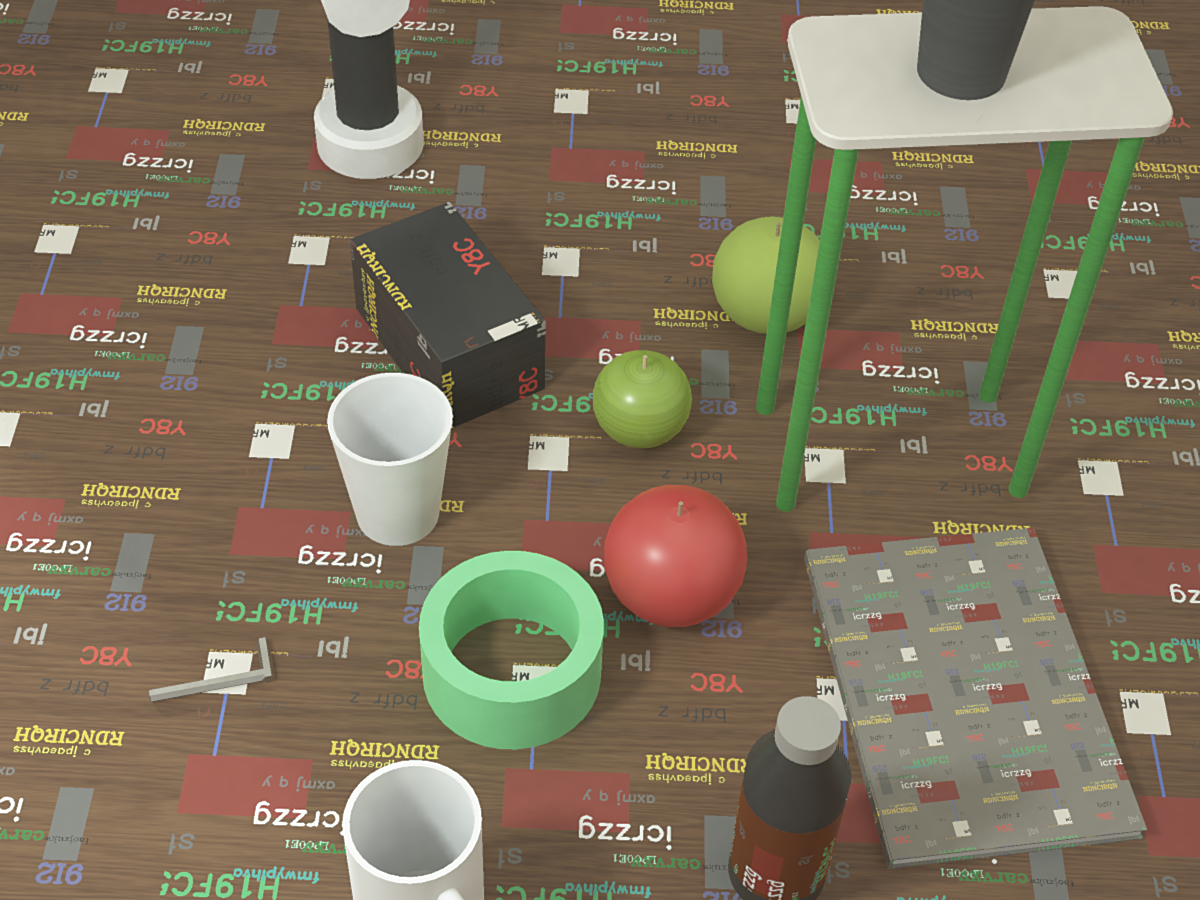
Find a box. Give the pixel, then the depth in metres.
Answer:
(449,311), 1.155 metres

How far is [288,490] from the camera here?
1.141 meters

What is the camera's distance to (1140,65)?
0.957 metres

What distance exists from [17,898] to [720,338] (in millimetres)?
566

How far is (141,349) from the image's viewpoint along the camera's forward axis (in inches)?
47.83

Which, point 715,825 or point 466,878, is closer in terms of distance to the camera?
point 466,878

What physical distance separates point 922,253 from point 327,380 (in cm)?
42.7

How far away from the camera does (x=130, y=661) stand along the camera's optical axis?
1056 mm

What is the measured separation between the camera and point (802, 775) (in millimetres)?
879

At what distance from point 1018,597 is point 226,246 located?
58.8cm

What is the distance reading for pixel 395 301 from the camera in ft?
3.810

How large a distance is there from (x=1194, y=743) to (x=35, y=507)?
2.294ft

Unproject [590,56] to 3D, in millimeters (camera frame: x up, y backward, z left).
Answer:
(306, -1432, 7)

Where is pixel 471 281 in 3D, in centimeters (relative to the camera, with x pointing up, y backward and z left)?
(10.7, -117.3, 8.2)

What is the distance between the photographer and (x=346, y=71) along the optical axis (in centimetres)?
127.6

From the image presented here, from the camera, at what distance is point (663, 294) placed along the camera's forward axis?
1.264 meters

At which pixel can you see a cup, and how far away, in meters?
(392, 434), 1.117 meters

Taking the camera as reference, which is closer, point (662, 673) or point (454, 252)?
point (662, 673)
